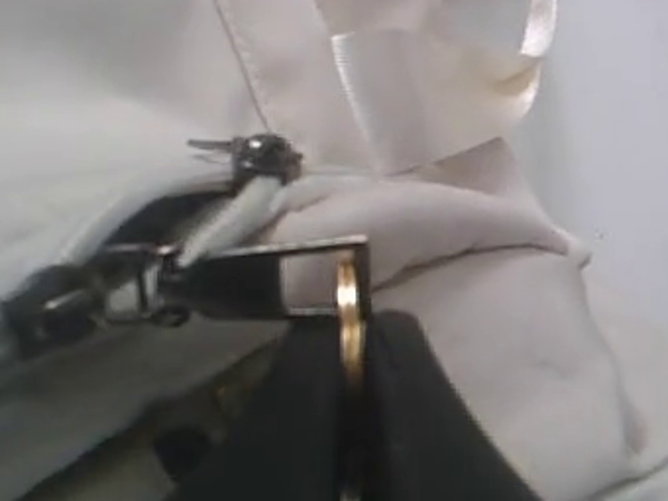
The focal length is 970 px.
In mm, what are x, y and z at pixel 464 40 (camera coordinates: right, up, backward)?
(53, 85, -387)

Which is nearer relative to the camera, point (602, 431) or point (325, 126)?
point (602, 431)

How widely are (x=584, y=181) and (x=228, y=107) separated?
0.221 metres

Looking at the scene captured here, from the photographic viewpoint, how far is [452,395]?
3.93 inches

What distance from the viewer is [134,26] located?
8.93 inches

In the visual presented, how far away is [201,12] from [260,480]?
0.573 ft

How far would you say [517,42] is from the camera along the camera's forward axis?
404 mm

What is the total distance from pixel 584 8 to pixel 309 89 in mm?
227

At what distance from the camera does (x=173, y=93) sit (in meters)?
0.229

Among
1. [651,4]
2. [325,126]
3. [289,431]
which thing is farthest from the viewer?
[651,4]

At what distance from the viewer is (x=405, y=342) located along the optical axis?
0.367 feet

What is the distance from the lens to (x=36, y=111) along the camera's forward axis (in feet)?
0.674

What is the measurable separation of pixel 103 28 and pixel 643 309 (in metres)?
0.277

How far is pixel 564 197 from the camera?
1.337ft

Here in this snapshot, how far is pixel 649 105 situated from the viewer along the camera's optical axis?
435 mm

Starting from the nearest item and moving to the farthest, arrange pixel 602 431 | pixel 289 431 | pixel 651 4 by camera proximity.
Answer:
pixel 289 431, pixel 602 431, pixel 651 4

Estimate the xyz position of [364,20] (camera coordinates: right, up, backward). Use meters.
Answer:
(0.010, 0.079, -0.328)

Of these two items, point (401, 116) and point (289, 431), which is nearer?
point (289, 431)

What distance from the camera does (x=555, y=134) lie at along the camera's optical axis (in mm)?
412

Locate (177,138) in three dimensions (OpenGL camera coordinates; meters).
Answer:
(-0.036, 0.026, -0.222)

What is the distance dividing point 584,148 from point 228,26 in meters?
0.222

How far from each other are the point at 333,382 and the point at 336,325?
0.052ft

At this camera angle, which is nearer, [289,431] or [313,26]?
[289,431]
